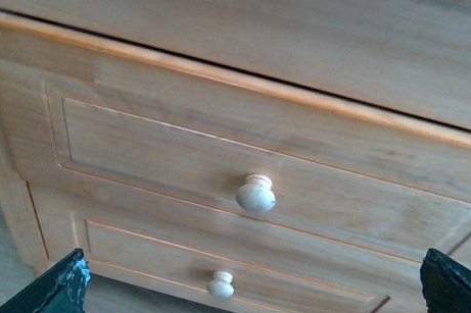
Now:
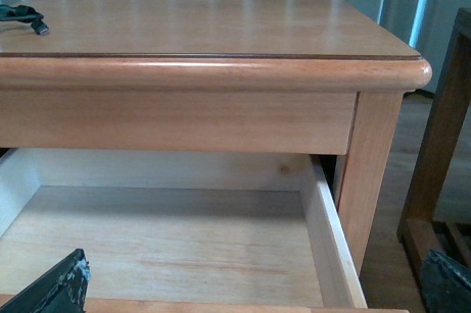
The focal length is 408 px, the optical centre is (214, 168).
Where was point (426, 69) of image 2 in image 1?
out of view
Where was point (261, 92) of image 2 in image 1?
out of view
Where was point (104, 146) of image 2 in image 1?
[227, 60]
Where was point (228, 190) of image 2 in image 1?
hidden
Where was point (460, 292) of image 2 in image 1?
on the gripper
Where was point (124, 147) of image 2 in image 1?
[259, 69]
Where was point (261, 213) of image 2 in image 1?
hidden
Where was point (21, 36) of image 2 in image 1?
out of view
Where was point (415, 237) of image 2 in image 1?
out of view
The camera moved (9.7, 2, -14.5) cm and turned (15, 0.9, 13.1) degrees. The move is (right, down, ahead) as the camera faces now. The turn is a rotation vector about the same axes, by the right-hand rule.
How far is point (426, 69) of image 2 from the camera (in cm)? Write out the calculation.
In image 1: out of view, so can't triangulate
Depth ≈ 31.6 cm
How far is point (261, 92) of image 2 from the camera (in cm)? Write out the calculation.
In image 1: out of view, so can't triangulate
Depth ≈ 33.5 cm
